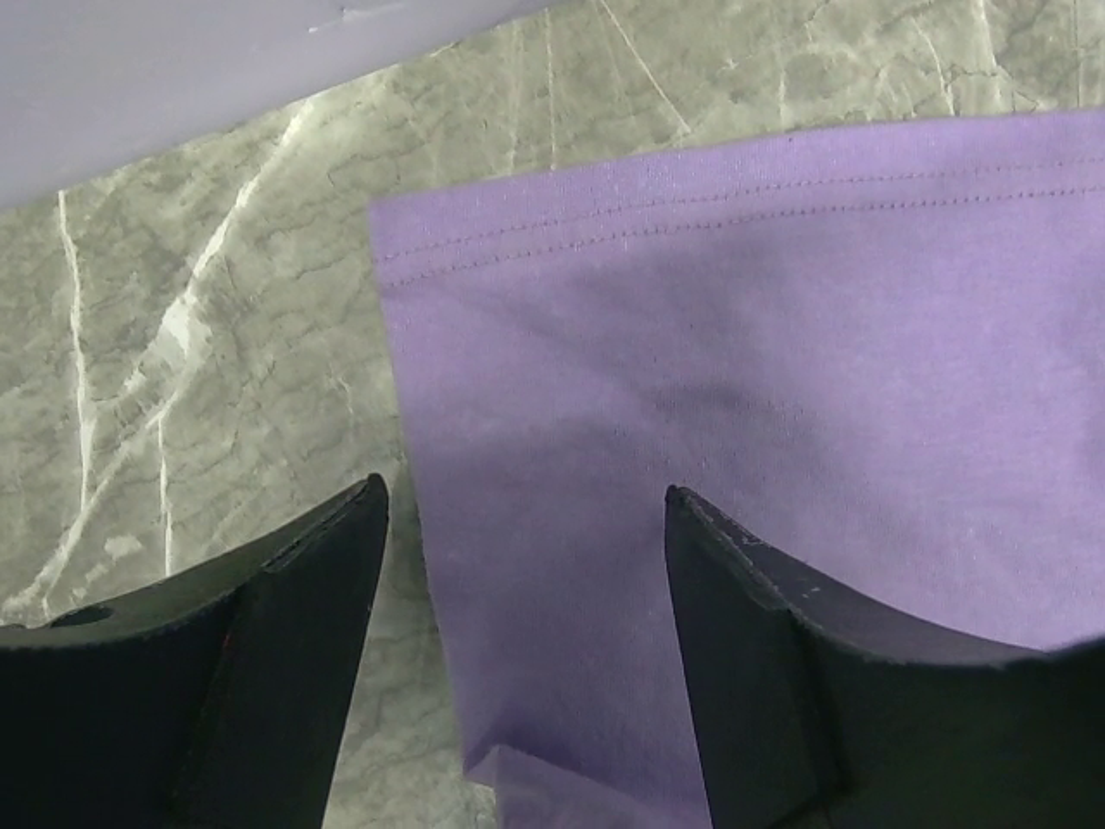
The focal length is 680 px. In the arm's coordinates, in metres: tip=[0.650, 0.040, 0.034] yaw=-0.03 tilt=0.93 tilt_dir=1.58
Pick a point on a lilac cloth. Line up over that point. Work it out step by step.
Lilac cloth: at (831, 329)
Where the gripper would land: (527, 495)
Error right in the image ~ 0.070 m
Error up in the image ~ 0.040 m
Image right, in the arm's axes = (cos(yaw), sin(yaw)) = (cos(-0.03), sin(-0.03)) = (1.000, -0.030)
Image up, in the arm's axes = (-sin(yaw), cos(yaw)) = (0.030, 1.000)
Move = error right * image right + error up * image up = 0.070 * (1.000, -0.030) + 0.040 * (0.030, 1.000) = (0.071, 0.038) m
Target = tip + move = (0.650, 0.040) + (0.071, 0.038) = (0.721, 0.078) m
Distance to move = sqrt(0.071**2 + 0.038**2) = 0.081 m
Lined up to begin with (within 0.02 m)? 0.081 >= 0.02, so no
